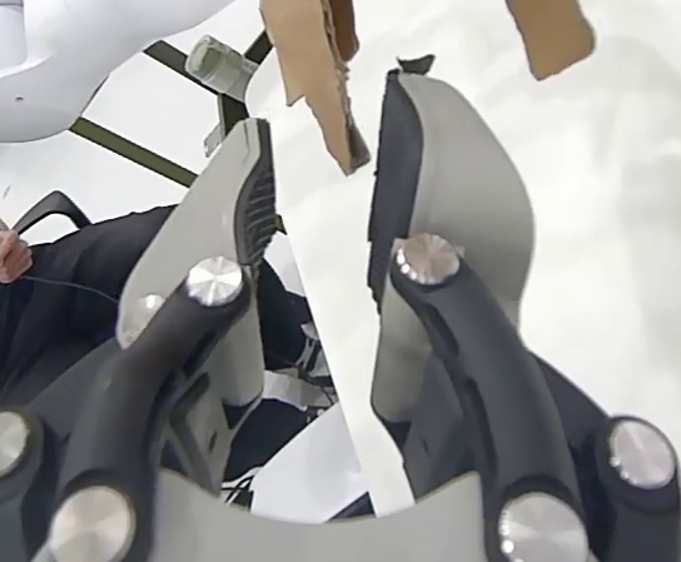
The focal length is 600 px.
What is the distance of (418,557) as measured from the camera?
0.07 m

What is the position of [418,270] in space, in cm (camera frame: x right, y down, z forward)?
(1.0, -0.1, 8.9)

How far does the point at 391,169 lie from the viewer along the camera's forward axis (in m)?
0.11

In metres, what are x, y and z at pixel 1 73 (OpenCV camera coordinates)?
(-0.264, -0.154, 0.430)

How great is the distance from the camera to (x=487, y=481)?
0.07 meters

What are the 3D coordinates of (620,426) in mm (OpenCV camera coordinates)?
(33, 18, 78)

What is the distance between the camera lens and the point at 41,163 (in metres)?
3.46

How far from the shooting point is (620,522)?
0.230 feet

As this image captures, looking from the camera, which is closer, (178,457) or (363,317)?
(178,457)

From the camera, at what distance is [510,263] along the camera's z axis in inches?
3.86

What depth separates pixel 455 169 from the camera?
3.79 inches

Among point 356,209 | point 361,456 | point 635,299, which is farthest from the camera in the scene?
point 356,209

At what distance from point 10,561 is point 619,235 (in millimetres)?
303

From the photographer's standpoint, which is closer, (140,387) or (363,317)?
(140,387)

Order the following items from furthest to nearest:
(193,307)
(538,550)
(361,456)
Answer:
(361,456) > (193,307) > (538,550)

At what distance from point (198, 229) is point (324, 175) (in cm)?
45.0

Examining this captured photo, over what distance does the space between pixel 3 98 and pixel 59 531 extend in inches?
18.85

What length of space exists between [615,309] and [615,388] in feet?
0.12

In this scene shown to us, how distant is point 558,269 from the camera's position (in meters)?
0.33

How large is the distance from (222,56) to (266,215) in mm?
915

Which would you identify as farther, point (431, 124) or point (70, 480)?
point (431, 124)

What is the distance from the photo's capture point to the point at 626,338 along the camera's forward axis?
0.30 metres

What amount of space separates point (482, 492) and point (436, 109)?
0.06 meters
